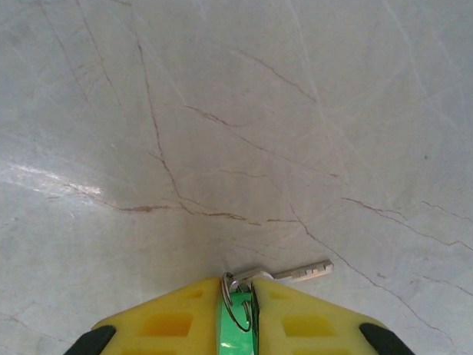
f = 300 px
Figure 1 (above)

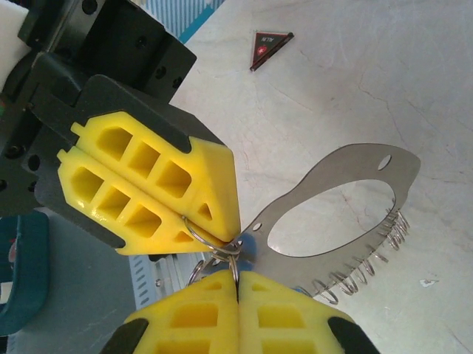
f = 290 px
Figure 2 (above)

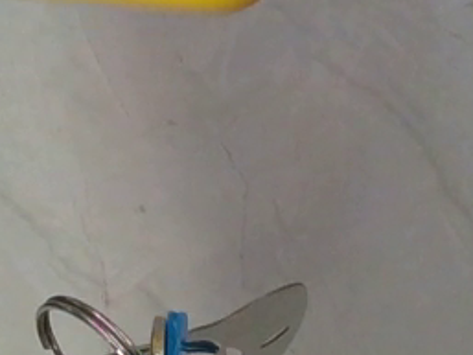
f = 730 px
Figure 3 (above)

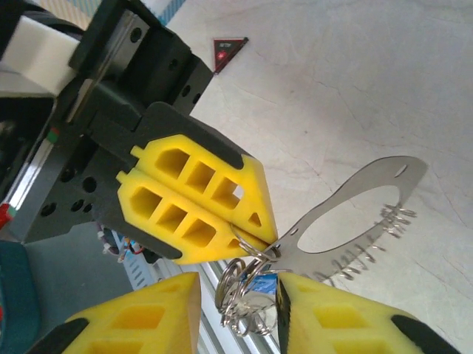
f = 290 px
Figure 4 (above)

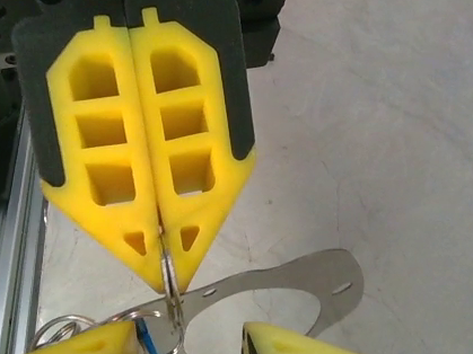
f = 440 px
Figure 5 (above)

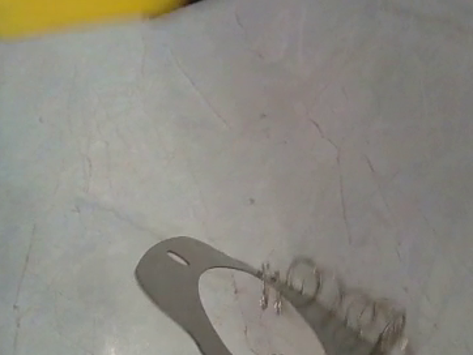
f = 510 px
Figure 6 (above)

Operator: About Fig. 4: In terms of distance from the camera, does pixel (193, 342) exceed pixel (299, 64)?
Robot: No.
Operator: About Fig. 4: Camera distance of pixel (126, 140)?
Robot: Roughly 10.8 cm.
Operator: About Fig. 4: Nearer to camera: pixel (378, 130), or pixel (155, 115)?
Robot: Pixel (155, 115).
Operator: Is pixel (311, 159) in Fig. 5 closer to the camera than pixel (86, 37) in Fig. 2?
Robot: No.
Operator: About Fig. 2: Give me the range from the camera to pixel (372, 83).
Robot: Roughly 29.1 cm.
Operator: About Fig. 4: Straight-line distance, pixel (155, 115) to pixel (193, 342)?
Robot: Roughly 7.5 cm.
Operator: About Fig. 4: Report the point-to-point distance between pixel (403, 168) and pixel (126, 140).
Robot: Roughly 26.1 cm.
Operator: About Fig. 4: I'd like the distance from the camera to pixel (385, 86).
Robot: Roughly 30.3 cm.
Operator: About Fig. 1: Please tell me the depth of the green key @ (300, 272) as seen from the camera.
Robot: Roughly 10.2 cm.
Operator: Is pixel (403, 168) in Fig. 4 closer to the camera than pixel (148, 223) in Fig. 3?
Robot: Yes.
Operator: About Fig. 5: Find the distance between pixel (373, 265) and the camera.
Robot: Roughly 32.7 cm.
